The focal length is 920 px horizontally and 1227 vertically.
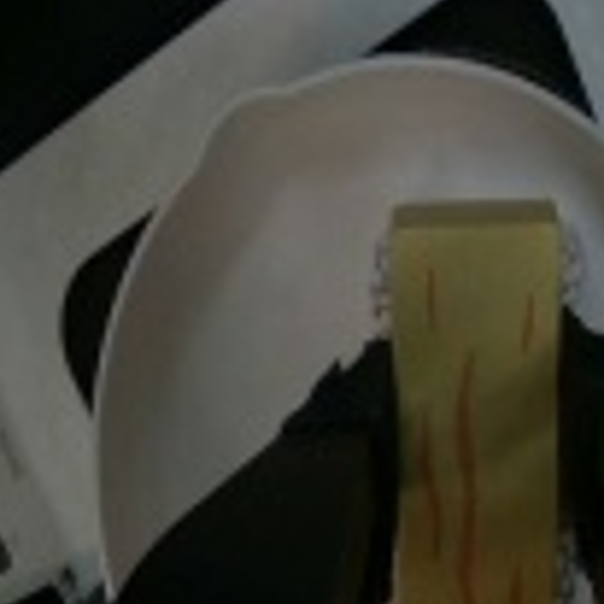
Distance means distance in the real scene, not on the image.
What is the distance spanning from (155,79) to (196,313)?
0.04 meters

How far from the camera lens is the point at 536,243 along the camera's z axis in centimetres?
11.7

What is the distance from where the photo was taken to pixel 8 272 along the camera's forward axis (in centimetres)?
20.3

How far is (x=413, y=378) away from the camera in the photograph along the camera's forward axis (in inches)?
4.88

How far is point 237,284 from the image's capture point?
0.599 ft

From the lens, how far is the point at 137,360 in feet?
0.57

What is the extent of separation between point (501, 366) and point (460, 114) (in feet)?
0.15

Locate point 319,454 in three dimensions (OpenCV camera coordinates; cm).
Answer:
(0.2, 1.3, 10.5)

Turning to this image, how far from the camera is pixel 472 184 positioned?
0.555ft

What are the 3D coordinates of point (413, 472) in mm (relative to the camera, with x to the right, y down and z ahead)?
(16, 18, 127)

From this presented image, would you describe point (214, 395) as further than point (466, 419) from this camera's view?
Yes

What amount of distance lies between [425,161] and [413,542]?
61mm

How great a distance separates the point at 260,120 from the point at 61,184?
0.188ft

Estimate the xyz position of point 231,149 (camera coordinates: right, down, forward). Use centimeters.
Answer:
(-1.2, -2.0, 16.2)

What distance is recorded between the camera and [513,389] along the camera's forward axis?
122mm

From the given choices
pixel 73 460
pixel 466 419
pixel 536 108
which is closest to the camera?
pixel 466 419

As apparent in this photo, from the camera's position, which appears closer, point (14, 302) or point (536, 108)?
point (536, 108)

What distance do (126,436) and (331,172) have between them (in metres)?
0.05

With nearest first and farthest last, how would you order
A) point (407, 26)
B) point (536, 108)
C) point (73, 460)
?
point (536, 108) → point (407, 26) → point (73, 460)

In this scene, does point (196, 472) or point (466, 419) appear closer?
point (466, 419)

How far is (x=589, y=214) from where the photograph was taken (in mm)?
162

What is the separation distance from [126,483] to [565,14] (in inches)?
4.15

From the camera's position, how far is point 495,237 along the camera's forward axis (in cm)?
11.8
